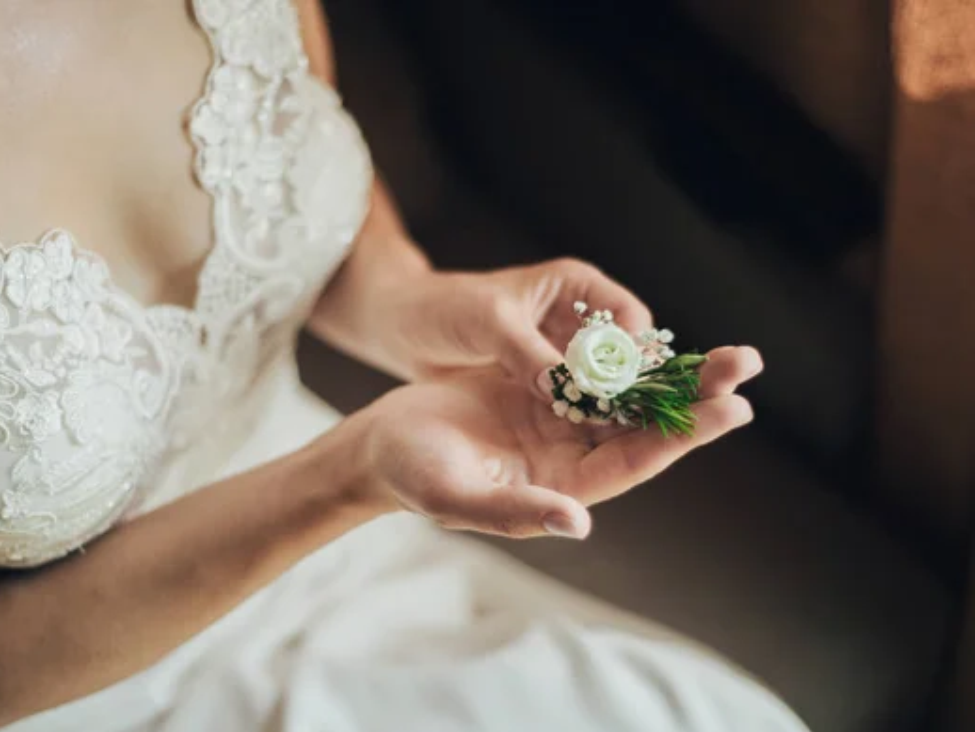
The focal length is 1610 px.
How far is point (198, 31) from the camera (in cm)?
80.3
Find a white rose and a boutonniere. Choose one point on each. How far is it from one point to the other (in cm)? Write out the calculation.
White rose: pixel (603, 360), depth ≈ 68.6 cm
Boutonniere: pixel (625, 377), depth ≈ 68.2 cm
Offset in the image plane ≈ 1.2 cm
Depth offset = 68.6 − 68.2 = 0.4 cm
Distance = √(offset in the image plane² + depth offset²) = √(1.2² + 0.4²) = 1.3 cm
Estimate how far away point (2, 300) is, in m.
0.73
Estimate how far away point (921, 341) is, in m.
0.89
